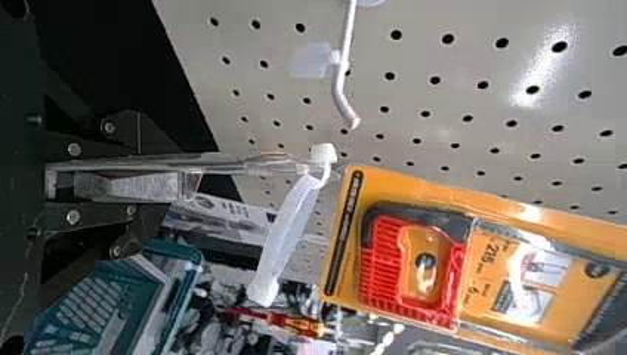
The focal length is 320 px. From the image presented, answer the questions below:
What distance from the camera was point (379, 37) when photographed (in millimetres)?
190

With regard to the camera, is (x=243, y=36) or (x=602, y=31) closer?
(x=602, y=31)

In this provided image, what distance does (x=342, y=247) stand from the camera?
243 mm

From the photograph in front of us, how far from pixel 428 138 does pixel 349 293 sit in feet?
0.448

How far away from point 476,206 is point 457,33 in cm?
11.0

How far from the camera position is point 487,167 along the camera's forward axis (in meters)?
0.256

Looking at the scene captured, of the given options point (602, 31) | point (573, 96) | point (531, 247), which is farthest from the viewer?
point (531, 247)

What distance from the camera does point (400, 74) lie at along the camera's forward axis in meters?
0.206

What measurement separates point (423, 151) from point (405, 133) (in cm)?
2.4

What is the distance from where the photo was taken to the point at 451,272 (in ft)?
0.738

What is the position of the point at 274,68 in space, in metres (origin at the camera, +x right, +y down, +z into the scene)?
(-0.028, -0.077, 0.227)

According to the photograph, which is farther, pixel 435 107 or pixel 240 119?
pixel 240 119

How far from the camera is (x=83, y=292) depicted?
48.4 cm

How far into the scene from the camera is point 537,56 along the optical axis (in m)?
0.176

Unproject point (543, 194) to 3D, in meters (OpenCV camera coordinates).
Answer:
(0.192, 0.015, 0.266)

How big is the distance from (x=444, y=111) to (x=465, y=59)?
41mm

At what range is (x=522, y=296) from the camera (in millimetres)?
230

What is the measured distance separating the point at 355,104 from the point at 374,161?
6.7cm

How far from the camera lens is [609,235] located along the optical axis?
8.18 inches

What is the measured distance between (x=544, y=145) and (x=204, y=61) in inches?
9.96

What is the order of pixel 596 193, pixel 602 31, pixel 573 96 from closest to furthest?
1. pixel 602 31
2. pixel 573 96
3. pixel 596 193

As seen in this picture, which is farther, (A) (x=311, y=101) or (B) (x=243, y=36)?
(A) (x=311, y=101)

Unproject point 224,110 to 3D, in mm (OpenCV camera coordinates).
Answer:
(-77, -57, 275)
